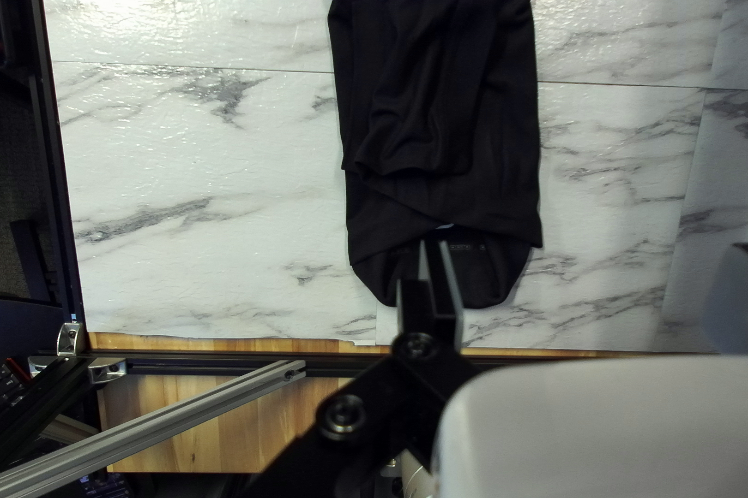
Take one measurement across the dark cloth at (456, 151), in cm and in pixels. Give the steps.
Real size: about 18.6 cm
Opposite edges: (343, 156), (539, 148)
Size in the image = sqrt((539 - 343)^2 + (156 - 148)^2) = 196 px
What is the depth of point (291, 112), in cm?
46.1
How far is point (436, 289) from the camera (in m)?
0.121
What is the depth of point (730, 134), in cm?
47.7
